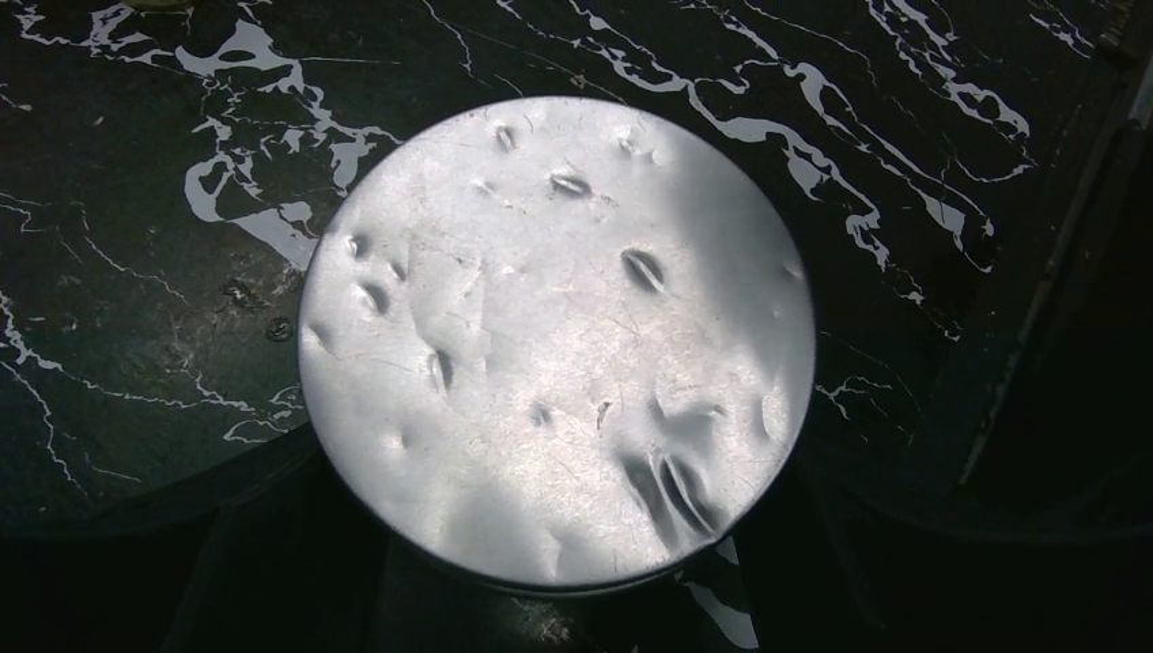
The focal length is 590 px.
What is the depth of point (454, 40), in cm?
20.4
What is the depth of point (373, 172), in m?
0.100
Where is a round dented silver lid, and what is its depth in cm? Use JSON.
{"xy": [558, 339], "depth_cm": 8.9}
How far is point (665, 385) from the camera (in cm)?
8.7
